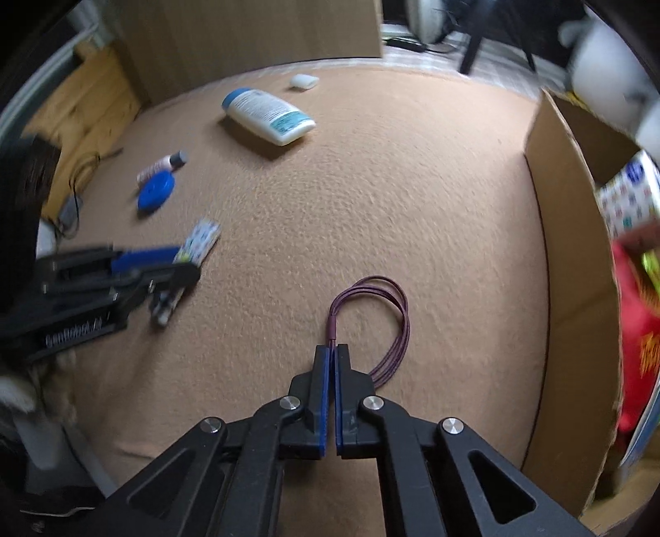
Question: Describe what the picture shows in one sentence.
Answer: A black gripper holds a looped purple cord over a tan surface, with a second gripper, some small items and a cardboard box nearby.

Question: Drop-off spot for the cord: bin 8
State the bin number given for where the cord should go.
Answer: The cord should go in bin 8.

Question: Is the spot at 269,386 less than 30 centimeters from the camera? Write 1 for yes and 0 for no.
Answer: 1

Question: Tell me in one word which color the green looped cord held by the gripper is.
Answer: Purple

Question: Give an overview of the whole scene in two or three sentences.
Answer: Two black robot grippers are working over a tan, cloth-like surface, one holding a purple cord and the other a small patterned packet. A white bottle with a blue end, a small tube and a blue oval item lie on the surface. An open cardboard box with colorful items inside stands on the right.

